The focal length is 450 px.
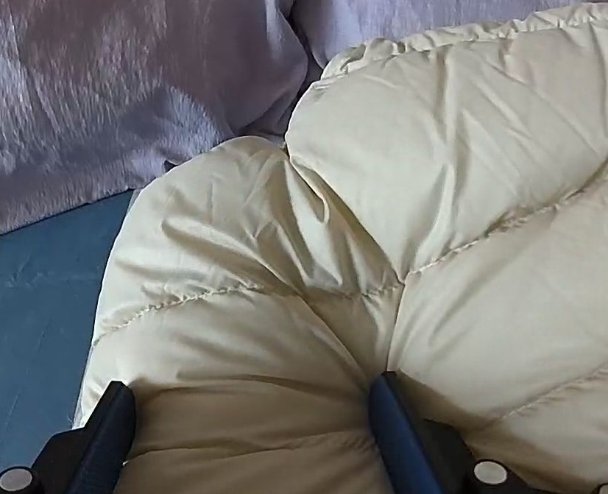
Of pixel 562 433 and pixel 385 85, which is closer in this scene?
pixel 562 433

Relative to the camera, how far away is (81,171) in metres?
0.273

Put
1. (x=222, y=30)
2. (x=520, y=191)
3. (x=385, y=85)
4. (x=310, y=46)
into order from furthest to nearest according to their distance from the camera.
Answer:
(x=310, y=46)
(x=222, y=30)
(x=385, y=85)
(x=520, y=191)

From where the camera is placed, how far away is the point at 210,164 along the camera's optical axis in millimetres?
138

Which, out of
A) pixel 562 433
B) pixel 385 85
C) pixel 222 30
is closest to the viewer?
pixel 562 433

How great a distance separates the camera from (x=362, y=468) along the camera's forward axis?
96 millimetres

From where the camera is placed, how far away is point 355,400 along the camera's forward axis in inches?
4.37

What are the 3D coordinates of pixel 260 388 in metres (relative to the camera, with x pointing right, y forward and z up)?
(-0.010, 0.103, -0.033)

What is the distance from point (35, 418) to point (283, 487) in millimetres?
138

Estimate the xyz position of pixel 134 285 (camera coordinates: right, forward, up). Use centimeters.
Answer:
(-5.0, 12.6, -1.1)

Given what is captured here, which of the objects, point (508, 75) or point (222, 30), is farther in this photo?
point (222, 30)

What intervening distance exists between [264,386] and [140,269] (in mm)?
52

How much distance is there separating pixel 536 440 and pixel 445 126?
0.082 m

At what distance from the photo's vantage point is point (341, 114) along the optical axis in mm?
131

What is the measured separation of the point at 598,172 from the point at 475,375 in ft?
0.205

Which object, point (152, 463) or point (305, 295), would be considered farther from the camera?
point (305, 295)

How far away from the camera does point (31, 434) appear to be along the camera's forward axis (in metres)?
0.156

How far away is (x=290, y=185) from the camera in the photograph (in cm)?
12.8

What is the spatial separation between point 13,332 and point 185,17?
0.210 meters

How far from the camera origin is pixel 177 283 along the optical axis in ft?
0.395

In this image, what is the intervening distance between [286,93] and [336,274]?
21.6 centimetres

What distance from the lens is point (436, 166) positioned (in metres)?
0.113

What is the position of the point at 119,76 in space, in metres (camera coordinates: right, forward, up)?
(-0.105, 0.237, 0.102)
